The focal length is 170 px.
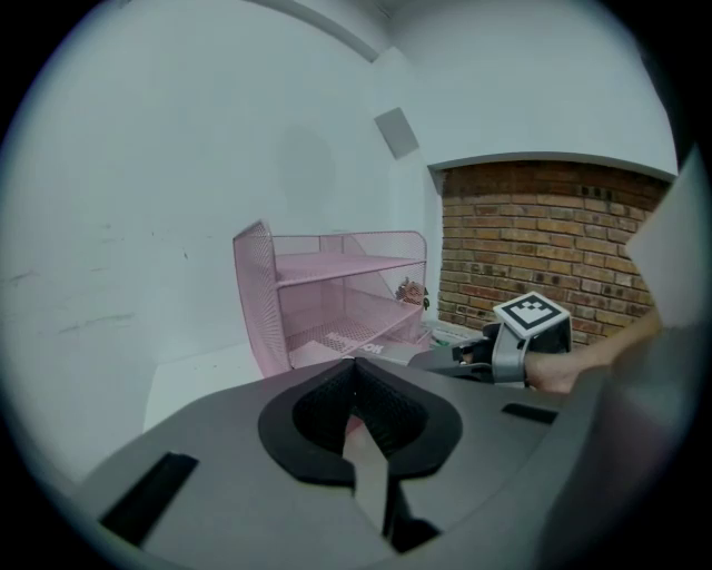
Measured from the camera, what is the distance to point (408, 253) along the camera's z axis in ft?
0.89

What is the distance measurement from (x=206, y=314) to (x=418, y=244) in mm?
493

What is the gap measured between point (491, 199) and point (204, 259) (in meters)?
1.10

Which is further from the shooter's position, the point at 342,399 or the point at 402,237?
the point at 402,237

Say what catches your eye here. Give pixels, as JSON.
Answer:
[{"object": "pink wire-mesh desk organizer", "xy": [259, 300]}]

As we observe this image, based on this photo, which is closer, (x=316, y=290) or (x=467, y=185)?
(x=316, y=290)

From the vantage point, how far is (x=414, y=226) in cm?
73.7

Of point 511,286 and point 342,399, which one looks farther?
point 511,286

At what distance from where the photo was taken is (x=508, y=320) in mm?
136

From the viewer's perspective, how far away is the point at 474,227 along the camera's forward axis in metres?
0.70

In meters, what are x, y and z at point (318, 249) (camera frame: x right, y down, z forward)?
(-0.101, -0.093, 0.468)

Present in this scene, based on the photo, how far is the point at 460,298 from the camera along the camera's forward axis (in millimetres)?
806

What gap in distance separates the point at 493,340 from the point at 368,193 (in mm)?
661

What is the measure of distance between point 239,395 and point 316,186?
1.835ft

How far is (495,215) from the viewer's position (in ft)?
2.04

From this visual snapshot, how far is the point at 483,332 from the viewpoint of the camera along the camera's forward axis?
15.6cm

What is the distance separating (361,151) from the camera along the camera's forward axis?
0.58 metres

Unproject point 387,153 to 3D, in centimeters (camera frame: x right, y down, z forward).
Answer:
(16.2, -62.9, 68.8)
